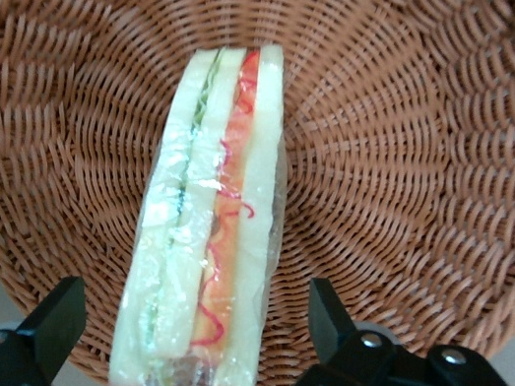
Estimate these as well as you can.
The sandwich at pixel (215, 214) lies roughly 0.044 meters from the fingertips.
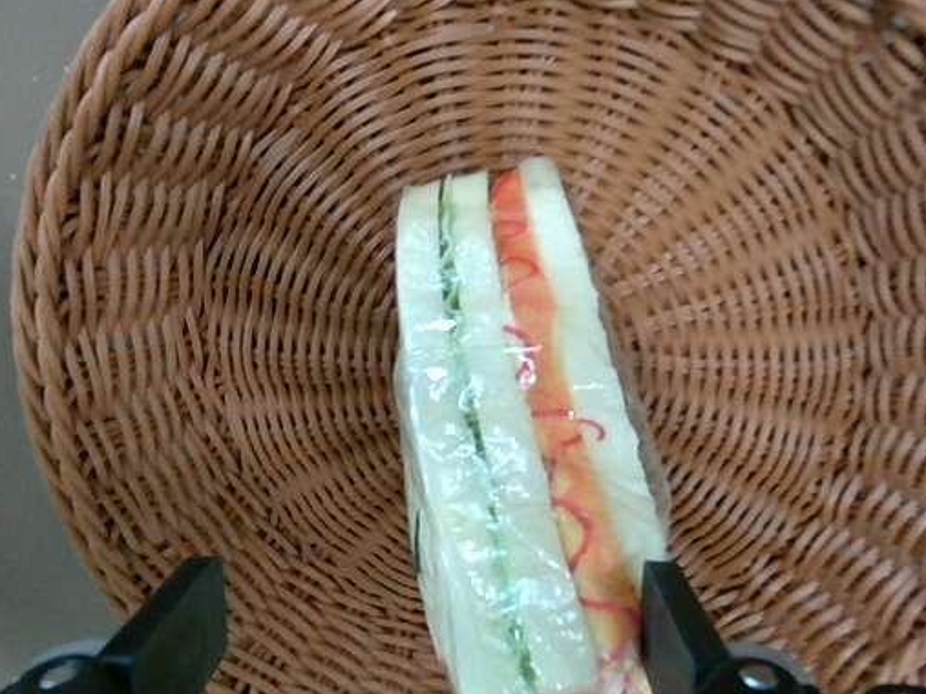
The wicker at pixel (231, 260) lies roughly 0.134 meters from the fingertips.
